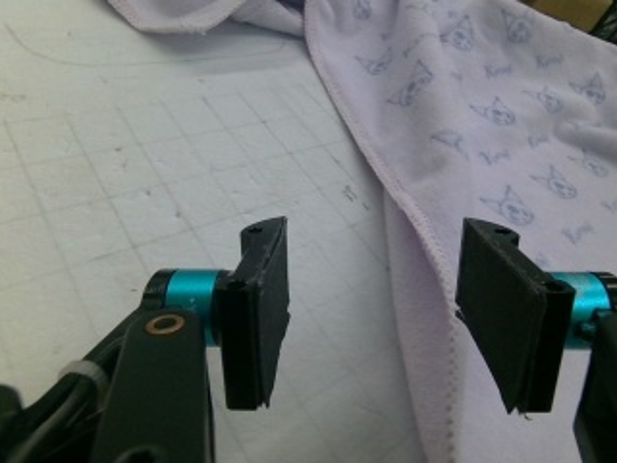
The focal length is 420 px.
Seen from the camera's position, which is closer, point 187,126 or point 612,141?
point 187,126

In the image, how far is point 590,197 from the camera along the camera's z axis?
244 mm

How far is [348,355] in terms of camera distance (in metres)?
0.136

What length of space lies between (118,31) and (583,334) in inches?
9.56

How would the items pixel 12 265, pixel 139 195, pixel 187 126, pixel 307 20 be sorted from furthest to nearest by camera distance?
pixel 307 20 → pixel 187 126 → pixel 139 195 → pixel 12 265

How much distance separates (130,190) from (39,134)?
0.042 metres

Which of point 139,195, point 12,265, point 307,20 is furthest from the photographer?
point 307,20

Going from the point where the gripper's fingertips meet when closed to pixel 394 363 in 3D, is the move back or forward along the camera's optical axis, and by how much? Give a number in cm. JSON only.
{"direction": "forward", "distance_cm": 2.5}

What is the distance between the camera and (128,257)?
0.139 m

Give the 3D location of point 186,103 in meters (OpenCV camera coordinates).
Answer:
(-0.057, -0.060, 0.198)

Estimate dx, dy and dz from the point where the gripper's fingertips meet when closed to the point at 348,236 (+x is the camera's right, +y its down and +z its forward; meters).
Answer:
(0.000, -0.006, 0.058)

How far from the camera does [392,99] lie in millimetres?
237

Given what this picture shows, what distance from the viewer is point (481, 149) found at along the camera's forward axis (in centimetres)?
24.1

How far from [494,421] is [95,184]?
0.160 meters

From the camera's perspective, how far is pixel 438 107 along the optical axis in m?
0.213

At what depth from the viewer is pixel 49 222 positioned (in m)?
0.139

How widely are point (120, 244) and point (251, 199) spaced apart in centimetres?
5.1

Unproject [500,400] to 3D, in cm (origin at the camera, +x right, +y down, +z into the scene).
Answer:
(6.6, 5.8, 13.8)

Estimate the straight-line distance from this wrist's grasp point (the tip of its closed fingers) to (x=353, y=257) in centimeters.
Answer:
5.1

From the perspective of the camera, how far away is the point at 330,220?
6.83 inches

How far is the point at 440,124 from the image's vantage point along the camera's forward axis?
0.677 ft

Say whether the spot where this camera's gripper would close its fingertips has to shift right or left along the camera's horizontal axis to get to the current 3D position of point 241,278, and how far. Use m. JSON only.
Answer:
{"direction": "left", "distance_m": 0.028}

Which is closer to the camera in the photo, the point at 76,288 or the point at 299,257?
the point at 76,288

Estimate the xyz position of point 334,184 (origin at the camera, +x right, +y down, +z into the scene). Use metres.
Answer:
(0.012, -0.021, 0.189)

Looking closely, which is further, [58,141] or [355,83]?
[355,83]

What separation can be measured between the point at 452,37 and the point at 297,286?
0.230 metres

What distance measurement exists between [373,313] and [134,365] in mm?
100
